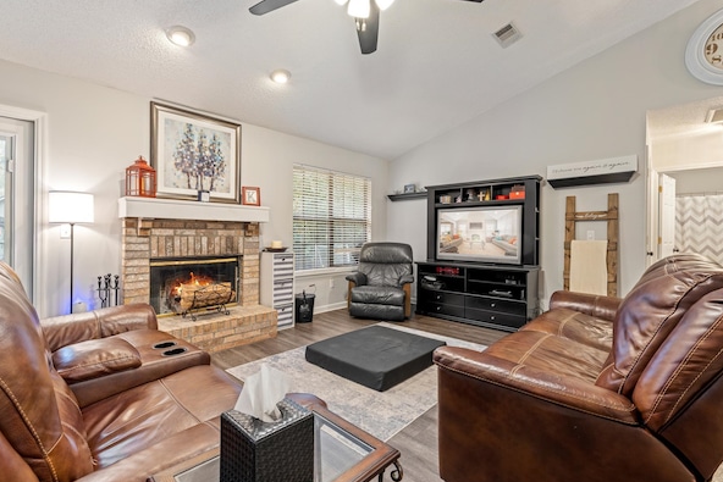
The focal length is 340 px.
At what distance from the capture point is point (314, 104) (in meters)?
4.15

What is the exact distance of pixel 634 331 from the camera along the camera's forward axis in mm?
1370

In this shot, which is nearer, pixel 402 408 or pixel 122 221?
pixel 402 408

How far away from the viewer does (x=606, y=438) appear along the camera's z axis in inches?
47.7

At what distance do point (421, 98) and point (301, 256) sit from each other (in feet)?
8.92

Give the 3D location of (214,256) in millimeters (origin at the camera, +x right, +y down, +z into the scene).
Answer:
(-1712, 182, 3945)

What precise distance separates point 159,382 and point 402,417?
4.82ft

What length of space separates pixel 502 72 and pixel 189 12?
342cm

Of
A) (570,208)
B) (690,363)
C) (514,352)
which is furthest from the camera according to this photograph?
(570,208)

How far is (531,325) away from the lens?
2.65 m

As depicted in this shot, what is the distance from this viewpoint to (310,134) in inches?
192

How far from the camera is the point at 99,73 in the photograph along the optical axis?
304 cm

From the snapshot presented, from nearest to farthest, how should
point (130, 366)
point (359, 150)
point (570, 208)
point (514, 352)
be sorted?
point (130, 366) < point (514, 352) < point (570, 208) < point (359, 150)

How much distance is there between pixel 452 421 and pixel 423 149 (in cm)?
491

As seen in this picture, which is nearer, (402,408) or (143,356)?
(143,356)

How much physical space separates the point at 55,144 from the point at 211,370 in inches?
107

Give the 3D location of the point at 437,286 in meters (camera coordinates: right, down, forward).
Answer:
(1.10, 0.65, 5.05)

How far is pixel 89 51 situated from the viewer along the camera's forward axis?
2.78 meters

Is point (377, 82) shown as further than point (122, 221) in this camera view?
Yes

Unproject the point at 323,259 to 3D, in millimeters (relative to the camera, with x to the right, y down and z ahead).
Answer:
(-610, 283, 5367)

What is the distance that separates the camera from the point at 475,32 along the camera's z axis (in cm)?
340

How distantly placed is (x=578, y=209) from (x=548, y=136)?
103cm

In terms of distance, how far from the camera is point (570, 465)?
1.28 meters
